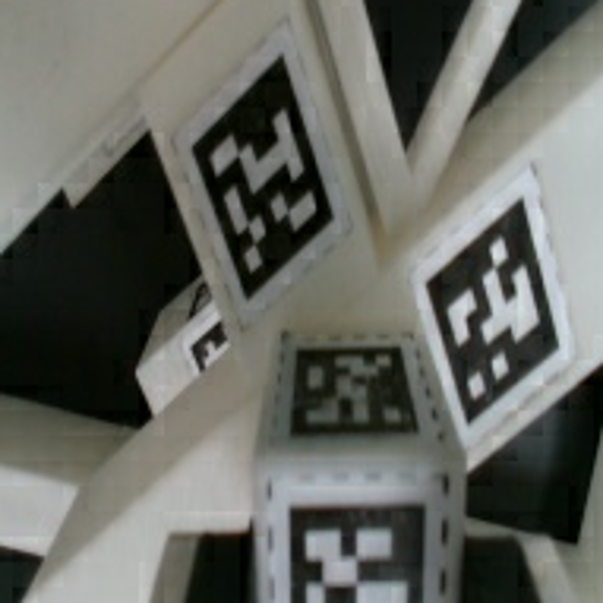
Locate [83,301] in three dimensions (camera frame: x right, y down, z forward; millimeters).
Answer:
(-87, 0, 203)

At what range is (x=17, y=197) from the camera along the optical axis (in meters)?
0.098

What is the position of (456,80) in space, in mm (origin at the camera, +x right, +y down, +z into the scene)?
(31, -25, 98)

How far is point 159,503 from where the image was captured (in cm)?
11.6

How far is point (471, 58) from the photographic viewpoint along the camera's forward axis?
9.7cm

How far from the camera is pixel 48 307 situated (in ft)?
0.672

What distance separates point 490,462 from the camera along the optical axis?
0.683 ft

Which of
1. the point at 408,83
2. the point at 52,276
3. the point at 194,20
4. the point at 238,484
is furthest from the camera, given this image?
the point at 52,276

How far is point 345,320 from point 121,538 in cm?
6.1

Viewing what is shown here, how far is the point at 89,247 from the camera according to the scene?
19.9cm

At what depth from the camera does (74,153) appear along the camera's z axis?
9.7 centimetres

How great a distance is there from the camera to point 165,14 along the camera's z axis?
0.089 m

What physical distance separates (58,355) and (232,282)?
5.47 inches

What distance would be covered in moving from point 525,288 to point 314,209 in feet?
0.144

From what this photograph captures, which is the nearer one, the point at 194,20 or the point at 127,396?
the point at 194,20

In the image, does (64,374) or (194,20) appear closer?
(194,20)

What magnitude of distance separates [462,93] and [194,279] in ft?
0.416

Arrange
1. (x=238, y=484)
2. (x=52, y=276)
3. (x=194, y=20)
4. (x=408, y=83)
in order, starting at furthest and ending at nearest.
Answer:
(x=52, y=276) > (x=408, y=83) > (x=238, y=484) > (x=194, y=20)

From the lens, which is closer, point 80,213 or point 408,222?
point 408,222

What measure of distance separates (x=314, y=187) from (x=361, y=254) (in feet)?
0.039

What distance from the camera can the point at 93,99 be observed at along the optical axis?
9.4 centimetres

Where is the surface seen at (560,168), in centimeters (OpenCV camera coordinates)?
(5.1, -1.5, 9.6)

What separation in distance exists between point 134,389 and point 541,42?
17.4cm
